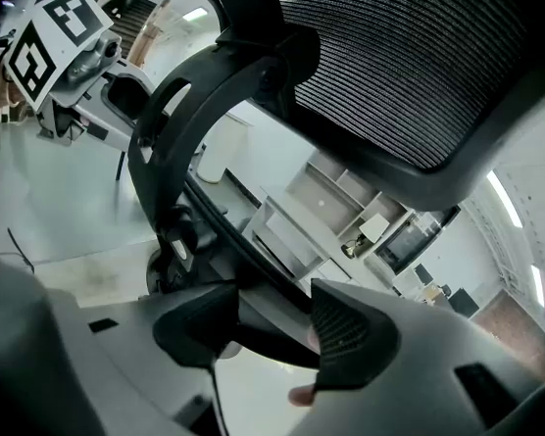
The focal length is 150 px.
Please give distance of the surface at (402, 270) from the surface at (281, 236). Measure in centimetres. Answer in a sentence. As the crow flies, the surface at (402, 270) to the surface at (281, 236) is 387.5 centimetres.
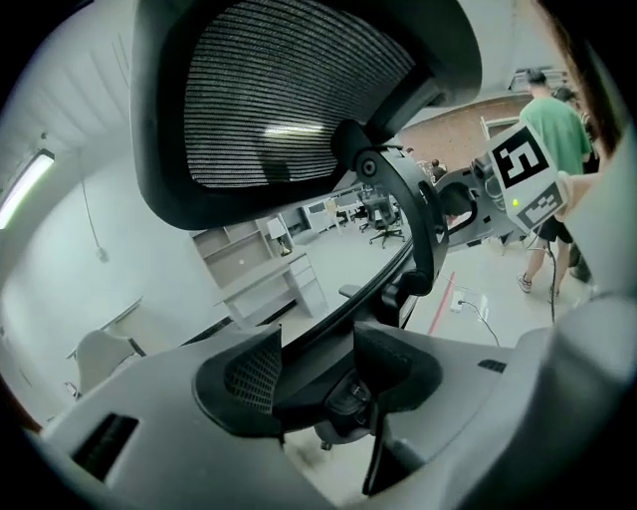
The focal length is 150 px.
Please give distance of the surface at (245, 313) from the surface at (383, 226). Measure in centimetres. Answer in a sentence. As the crow flies, the surface at (245, 313) to the surface at (383, 226) is 236.2 centimetres.
